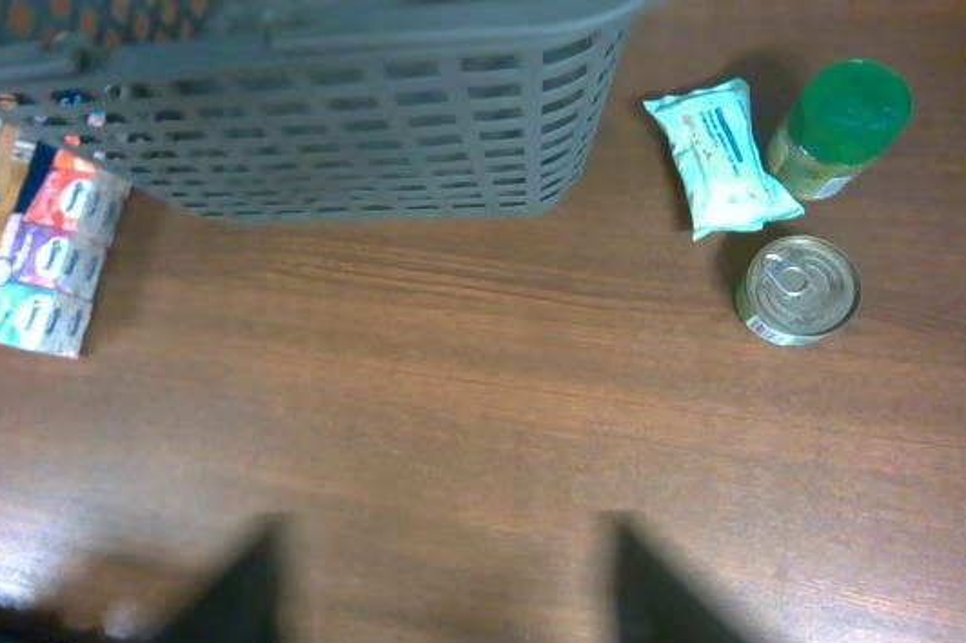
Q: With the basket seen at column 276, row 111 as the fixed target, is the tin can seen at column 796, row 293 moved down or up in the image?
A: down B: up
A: B: up
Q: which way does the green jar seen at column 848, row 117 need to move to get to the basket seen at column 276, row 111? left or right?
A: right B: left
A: B: left
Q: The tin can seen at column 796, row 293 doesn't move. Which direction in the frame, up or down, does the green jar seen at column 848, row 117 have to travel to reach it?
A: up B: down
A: B: down
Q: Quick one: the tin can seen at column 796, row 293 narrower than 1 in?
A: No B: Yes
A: A: No
